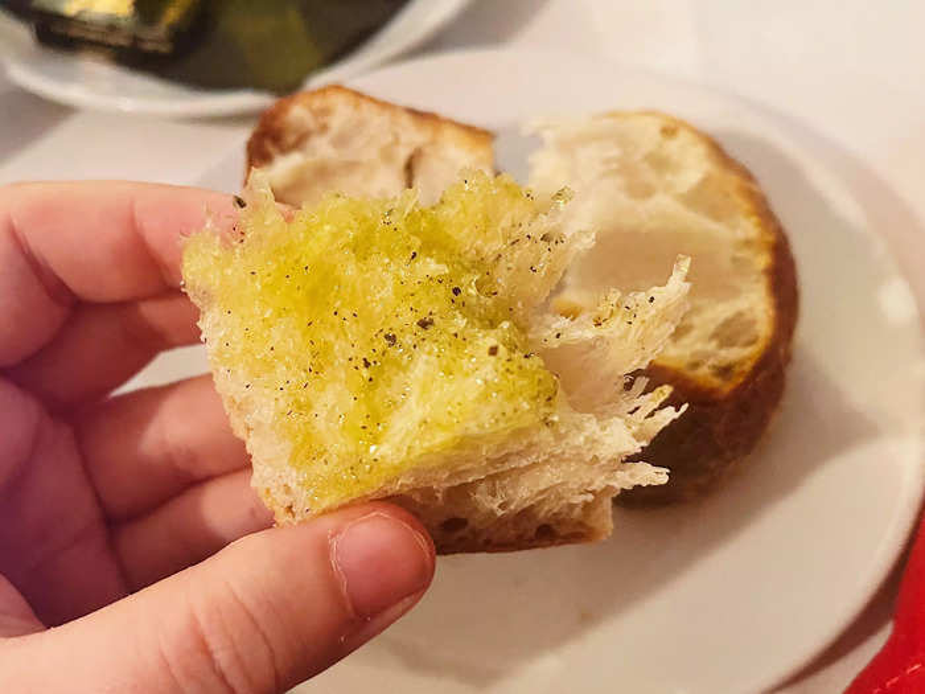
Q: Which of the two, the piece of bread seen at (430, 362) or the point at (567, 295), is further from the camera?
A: The point at (567, 295)
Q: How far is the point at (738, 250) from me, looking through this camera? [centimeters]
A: Approximately 27.9 cm
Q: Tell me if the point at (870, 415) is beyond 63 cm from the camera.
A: No
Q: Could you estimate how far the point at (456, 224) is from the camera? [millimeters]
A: Approximately 202 mm
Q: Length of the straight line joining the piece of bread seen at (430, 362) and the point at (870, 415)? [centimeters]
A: Approximately 11.8 cm
